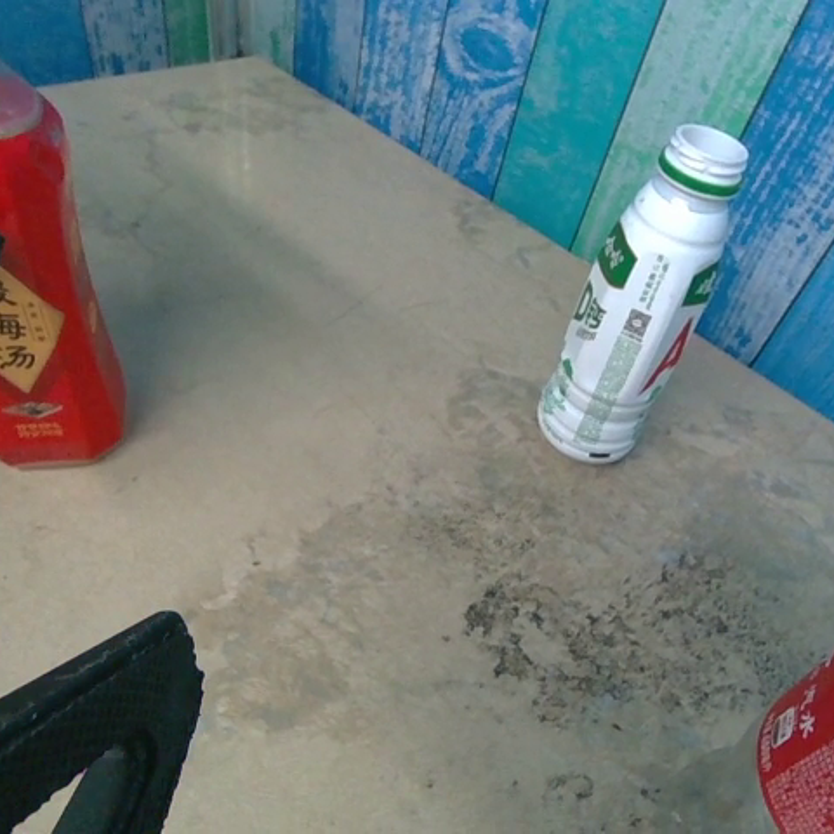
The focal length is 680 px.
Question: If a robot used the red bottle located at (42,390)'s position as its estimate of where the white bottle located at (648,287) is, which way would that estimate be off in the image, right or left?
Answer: left

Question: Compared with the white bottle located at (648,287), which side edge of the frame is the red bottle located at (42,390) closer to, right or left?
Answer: left

